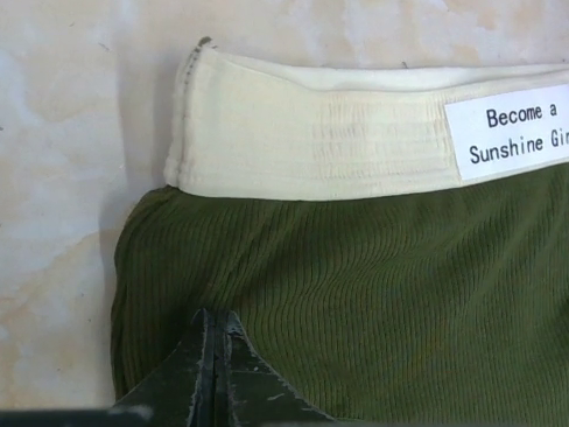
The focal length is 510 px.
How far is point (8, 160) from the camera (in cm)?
13.5
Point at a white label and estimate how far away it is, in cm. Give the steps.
Pixel: (514, 130)
Edges: (508, 92), (522, 168)
Span in the image = √((522 - 508)² + (168 - 92)²) = 77 px
True span ≈ 2.9 cm
Depth = focal length · true span / span in the image = 510 · 2.9 / 77 = 19.2 cm
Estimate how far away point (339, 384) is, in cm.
17.0
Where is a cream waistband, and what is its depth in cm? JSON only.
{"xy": [295, 133], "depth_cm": 15.9}
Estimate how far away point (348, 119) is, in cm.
16.5
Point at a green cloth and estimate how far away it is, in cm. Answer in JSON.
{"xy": [490, 302], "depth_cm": 19.0}
